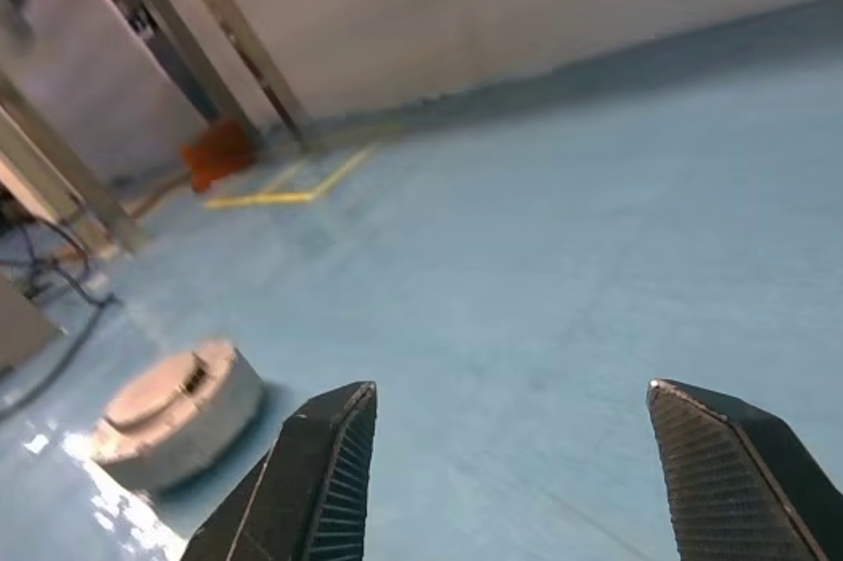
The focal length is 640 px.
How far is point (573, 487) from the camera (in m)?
0.23
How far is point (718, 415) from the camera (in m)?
0.08
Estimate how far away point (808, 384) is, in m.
0.22
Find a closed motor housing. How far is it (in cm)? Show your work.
Location: (176, 413)
Edges: (108, 473), (246, 359)
Span in pixels = sqrt((246 - 108)**2 + (473 - 359)**2) = 179 px
Real span ~ 8.8 cm
Depth = focal length * real span / span in pixels = 640 * 8.8 / 179 = 31.5 cm
